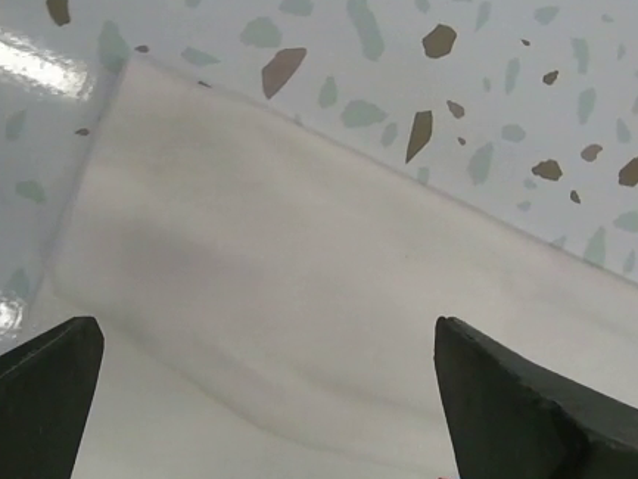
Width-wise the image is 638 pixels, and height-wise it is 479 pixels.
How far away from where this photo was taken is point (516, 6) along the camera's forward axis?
11.24 inches

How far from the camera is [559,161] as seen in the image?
0.307 m

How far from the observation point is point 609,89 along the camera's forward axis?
311 mm

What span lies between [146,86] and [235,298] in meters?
0.099

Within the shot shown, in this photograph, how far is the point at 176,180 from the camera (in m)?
0.243

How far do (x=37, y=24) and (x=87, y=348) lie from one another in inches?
5.78

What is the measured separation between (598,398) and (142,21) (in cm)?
21.3

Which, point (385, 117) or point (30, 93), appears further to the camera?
point (385, 117)

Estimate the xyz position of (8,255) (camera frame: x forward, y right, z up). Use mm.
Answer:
(226, -125, -7)

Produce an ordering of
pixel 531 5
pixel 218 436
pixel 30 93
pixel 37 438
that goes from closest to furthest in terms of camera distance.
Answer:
pixel 37 438 < pixel 30 93 < pixel 218 436 < pixel 531 5

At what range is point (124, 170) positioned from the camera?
23.6 centimetres

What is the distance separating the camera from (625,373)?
34.5 cm

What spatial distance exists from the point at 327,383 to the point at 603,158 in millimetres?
192

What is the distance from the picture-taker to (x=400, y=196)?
0.279 meters

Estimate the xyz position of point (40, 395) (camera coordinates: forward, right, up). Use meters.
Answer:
(0.110, -0.054, -0.031)

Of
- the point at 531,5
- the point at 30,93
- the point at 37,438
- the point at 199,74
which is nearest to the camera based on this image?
the point at 37,438

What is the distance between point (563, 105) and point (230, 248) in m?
0.189

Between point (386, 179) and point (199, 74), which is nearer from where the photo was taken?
point (199, 74)

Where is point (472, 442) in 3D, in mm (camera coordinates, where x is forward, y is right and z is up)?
(119, 31, -42)

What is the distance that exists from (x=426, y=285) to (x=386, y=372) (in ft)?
0.157

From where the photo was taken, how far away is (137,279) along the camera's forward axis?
0.244m

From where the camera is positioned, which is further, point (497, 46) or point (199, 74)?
point (497, 46)

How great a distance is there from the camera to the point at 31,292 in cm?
23.1
